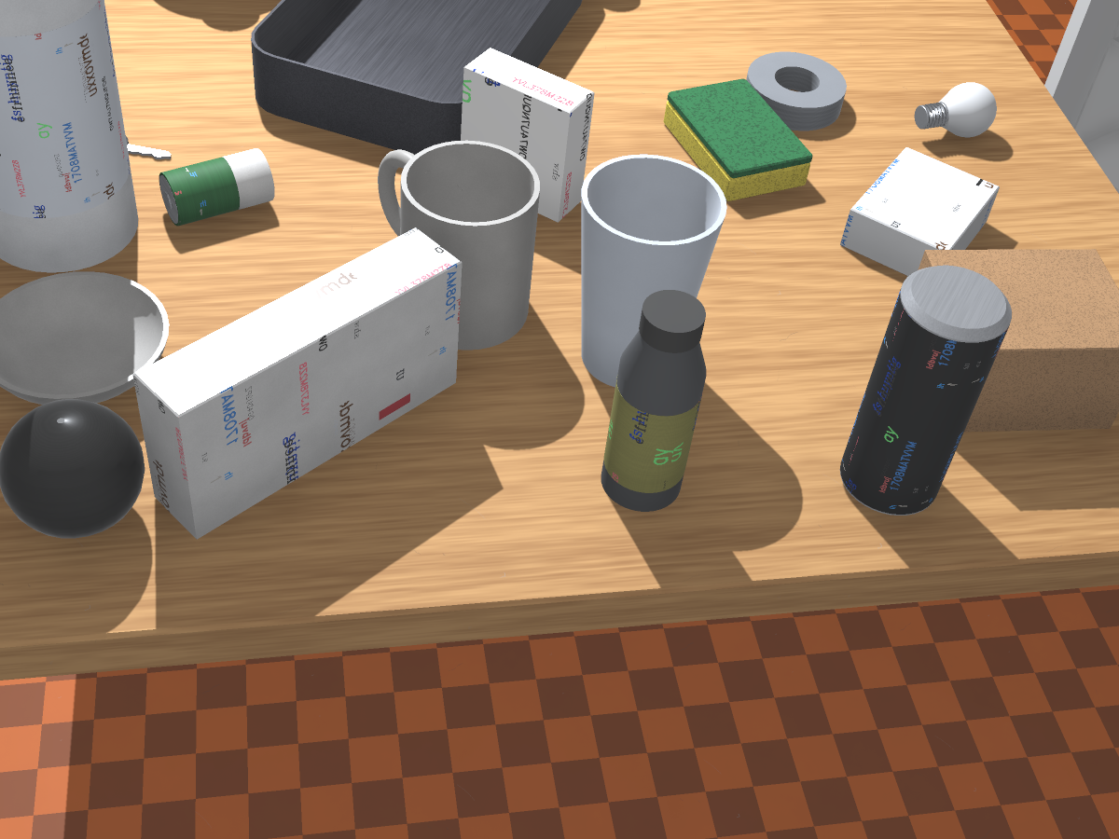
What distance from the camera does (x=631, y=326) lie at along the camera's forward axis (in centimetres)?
76.3

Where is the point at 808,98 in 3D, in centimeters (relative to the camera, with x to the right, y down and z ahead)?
(17.2, -22.2, 99.0)

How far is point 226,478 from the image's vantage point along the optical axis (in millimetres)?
693

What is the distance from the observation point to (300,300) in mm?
701

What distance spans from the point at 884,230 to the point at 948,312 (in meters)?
0.228

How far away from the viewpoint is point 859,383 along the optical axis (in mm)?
824

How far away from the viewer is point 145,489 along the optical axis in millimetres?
724

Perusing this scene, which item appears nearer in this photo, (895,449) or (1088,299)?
(895,449)

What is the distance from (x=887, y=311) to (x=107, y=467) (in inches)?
18.36

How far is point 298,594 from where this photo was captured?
2.258 feet

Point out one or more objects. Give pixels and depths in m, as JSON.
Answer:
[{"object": "bowl", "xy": [78, 336], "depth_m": 0.789}, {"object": "mug", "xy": [478, 246], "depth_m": 0.761}]

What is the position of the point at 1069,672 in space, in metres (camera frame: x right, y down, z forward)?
(0.531, 0.264, 1.493)

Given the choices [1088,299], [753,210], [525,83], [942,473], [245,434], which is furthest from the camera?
[753,210]

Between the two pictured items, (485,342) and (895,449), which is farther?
(485,342)

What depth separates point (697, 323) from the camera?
666mm

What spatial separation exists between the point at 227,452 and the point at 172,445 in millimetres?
28

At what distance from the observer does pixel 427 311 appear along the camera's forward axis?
0.735 metres

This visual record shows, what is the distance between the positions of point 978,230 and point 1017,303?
157 millimetres
